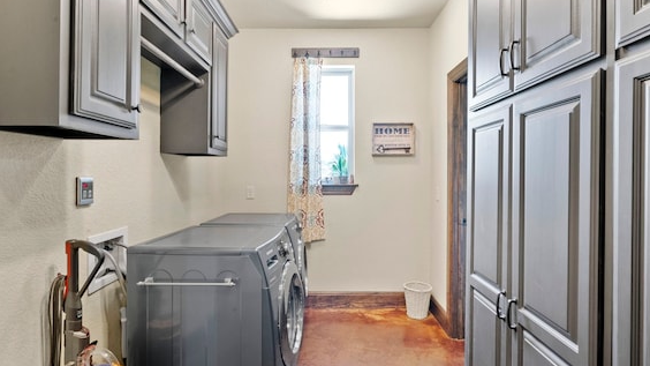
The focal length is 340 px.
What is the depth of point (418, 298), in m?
3.117
